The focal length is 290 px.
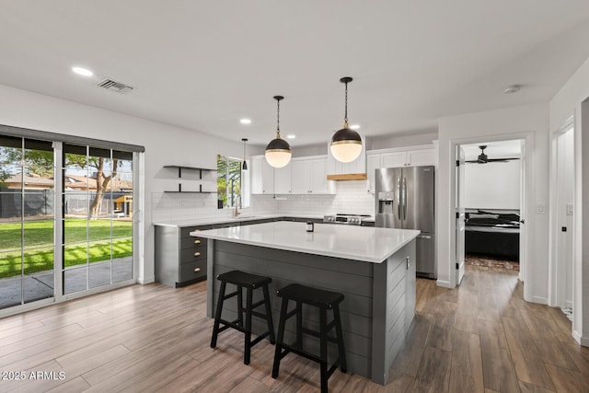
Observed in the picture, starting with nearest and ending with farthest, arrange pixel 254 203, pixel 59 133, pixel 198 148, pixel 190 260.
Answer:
pixel 59 133, pixel 190 260, pixel 198 148, pixel 254 203

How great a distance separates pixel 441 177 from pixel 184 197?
4126 mm

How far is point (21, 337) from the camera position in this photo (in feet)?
8.70

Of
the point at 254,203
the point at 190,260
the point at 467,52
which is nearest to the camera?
the point at 467,52

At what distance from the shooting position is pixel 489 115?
151 inches

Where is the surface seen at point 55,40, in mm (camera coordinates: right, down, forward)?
(-1798, -1171, 2162)

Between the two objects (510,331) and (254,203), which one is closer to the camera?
(510,331)

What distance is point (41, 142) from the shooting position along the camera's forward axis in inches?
135

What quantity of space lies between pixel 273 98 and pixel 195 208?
8.79 feet

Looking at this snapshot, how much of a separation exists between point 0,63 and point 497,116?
544 cm

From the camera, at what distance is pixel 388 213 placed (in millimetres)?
4887

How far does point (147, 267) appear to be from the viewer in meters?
4.35

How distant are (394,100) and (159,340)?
3603 mm

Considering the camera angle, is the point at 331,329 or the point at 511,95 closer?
the point at 331,329

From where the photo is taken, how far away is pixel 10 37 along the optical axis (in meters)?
2.11

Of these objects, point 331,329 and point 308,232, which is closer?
point 331,329

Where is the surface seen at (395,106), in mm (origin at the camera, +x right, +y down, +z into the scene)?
(1310, -1173, 3734)

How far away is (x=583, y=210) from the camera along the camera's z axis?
2492mm

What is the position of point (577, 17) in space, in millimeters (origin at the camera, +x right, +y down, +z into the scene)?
(1841, -1167, 1868)

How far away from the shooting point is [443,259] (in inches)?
164

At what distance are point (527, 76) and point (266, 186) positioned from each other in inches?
191

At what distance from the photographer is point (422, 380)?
81.0 inches

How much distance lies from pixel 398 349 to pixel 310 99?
9.05 ft
